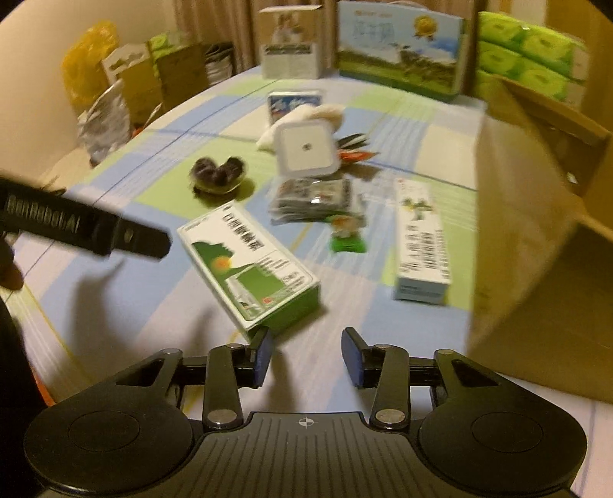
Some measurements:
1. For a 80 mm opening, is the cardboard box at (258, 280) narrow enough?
Yes.
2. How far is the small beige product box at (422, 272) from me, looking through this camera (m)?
0.19 m.
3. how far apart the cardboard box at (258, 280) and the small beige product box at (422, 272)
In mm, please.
110 mm.
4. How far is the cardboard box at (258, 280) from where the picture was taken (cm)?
18 cm.
